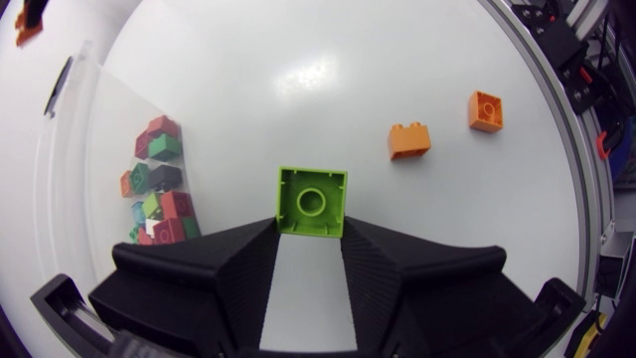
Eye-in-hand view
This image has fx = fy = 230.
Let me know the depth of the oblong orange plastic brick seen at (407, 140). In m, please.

0.163 metres

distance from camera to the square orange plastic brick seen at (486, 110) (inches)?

6.4 inches

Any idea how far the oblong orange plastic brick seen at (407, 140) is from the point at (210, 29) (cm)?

33.8 centimetres

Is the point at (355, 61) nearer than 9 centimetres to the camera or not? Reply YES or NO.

NO

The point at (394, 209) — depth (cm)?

18.5 centimetres

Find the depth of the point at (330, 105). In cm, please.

21.8 centimetres

